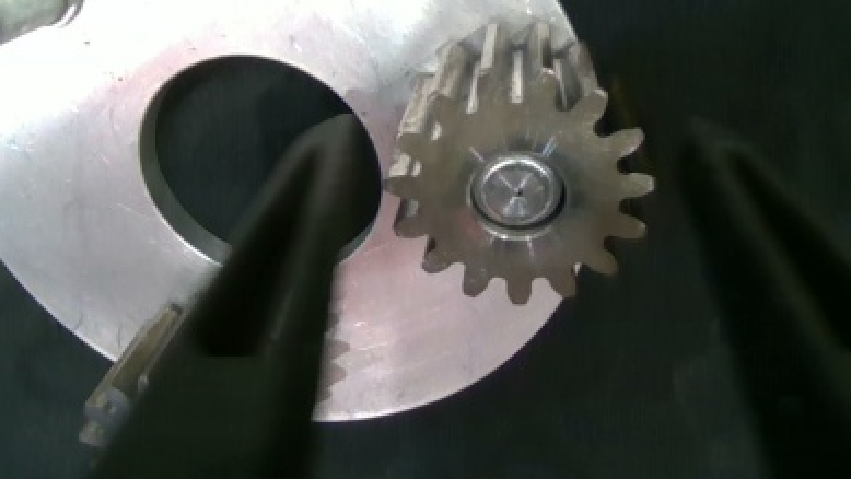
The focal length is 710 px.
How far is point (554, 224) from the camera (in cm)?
10.8
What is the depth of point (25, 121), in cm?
14.9
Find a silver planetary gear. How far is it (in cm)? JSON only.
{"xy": [508, 180], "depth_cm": 10.6}
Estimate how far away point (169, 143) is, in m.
0.154
